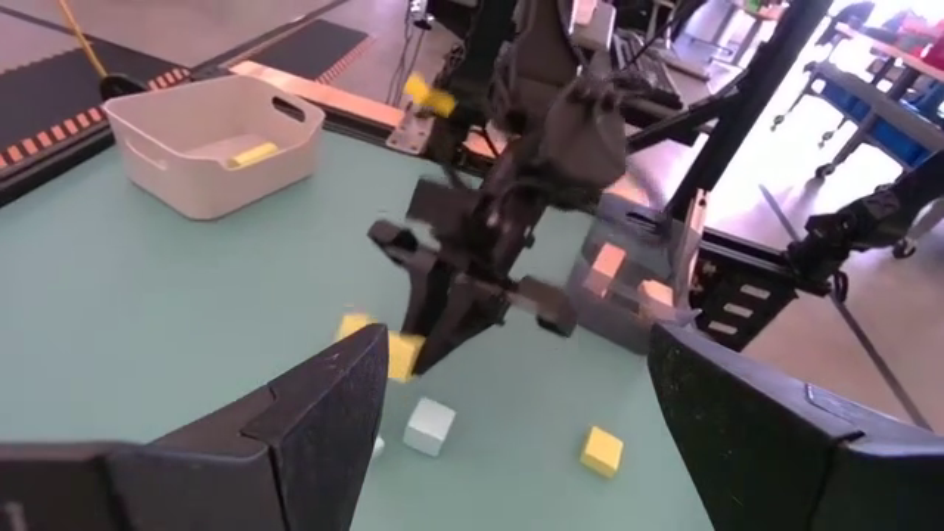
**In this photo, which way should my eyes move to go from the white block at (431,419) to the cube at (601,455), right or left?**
Right.

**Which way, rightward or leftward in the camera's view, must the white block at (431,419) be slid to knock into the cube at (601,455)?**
Rightward.

